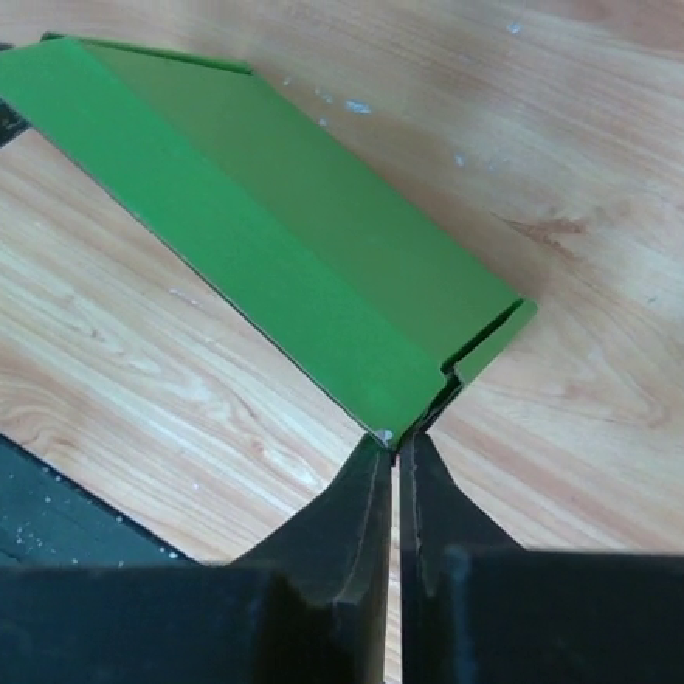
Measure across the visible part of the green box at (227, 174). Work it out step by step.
Real size ≈ 12.3 cm
Edge pixels: (70, 37), (467, 382)
Size in pixels = √((467 - 70)² + (382 - 37)²) = 526 px
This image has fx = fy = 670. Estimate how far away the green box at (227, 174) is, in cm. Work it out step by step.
Distance = focal length × real size / size in pixels = 670 × 12.3 / 526 = 15.7 cm
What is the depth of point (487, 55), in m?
0.20
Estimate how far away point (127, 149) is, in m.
0.15
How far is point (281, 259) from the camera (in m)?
0.14
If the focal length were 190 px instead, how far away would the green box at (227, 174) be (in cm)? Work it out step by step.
Distance = focal length × real size / size in pixels = 190 × 12.3 / 526 = 4.4 cm
